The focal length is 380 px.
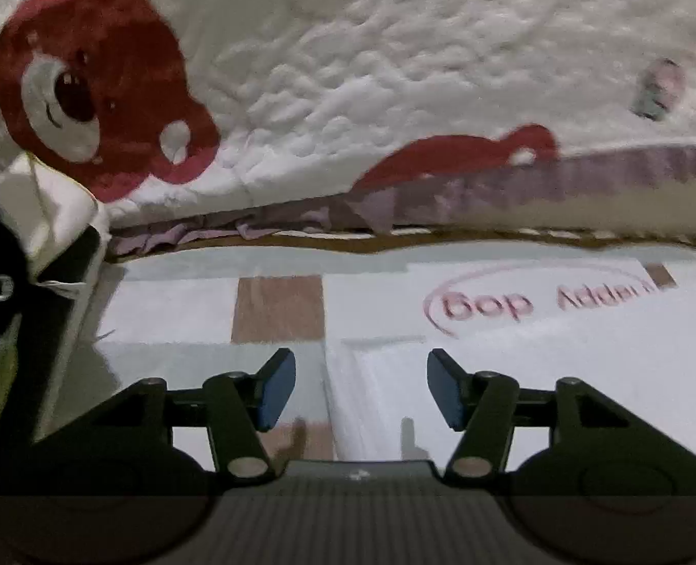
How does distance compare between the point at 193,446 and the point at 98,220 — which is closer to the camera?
the point at 193,446

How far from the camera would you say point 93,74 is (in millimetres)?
215

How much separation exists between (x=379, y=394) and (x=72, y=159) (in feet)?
1.077

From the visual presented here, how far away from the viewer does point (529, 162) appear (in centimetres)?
30.7

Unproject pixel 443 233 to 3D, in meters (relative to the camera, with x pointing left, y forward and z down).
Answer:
(-0.091, 0.358, -0.047)

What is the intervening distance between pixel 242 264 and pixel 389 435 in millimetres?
185

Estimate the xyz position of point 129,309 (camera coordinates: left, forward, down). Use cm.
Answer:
(17.9, 27.6, 2.3)

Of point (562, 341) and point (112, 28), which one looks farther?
point (562, 341)

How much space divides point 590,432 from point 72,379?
0.307 m

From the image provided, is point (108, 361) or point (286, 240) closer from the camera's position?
point (108, 361)

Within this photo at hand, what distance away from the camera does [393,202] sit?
13.11 inches

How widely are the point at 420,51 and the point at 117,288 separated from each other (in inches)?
12.23

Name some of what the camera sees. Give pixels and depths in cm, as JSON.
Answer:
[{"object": "white garment", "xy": [583, 361], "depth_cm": 26.4}, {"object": "checked sheet", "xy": [174, 304], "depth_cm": 28.3}]

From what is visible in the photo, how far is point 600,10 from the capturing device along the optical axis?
0.200 metres

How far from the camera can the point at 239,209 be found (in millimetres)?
328

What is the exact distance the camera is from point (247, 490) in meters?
0.055

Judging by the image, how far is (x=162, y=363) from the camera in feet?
0.811

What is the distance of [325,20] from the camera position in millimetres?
220
